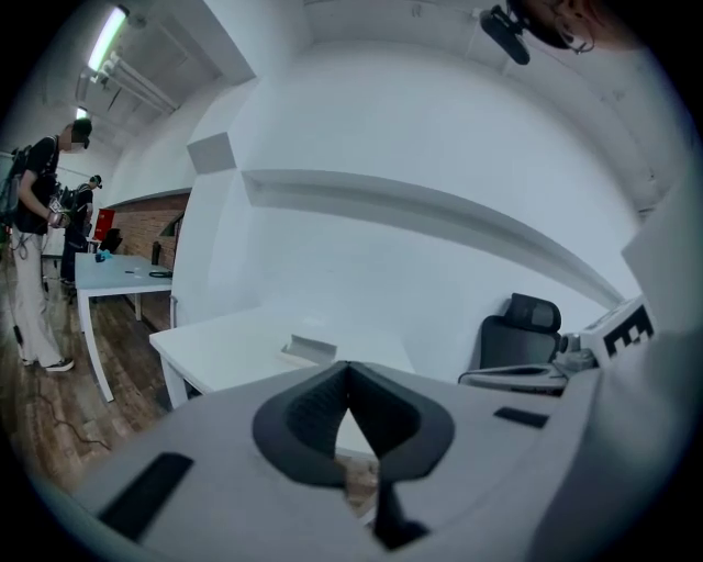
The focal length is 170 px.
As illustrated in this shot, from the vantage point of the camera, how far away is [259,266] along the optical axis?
0.875m

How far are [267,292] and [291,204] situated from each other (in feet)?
1.680

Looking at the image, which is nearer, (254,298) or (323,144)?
(323,144)

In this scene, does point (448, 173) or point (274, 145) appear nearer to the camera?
point (448, 173)

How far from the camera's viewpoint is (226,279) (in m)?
0.831

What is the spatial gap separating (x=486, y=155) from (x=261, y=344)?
130.1 centimetres

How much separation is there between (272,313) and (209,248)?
494 mm

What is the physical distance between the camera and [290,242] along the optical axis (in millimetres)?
852

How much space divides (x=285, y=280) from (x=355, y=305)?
15.79 inches

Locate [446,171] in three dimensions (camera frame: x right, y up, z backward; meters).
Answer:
(0.425, 0.490, -0.605)

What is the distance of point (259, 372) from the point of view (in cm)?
37.1

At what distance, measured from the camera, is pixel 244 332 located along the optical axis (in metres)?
0.546

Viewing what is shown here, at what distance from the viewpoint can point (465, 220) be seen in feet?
2.475

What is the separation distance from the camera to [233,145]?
0.605 meters

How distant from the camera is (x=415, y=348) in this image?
2.613 ft

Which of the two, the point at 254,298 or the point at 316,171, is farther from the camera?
the point at 254,298

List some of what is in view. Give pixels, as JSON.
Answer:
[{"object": "person", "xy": [38, 253]}]

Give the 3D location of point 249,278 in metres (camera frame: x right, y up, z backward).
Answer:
(-0.598, 0.014, -0.883)
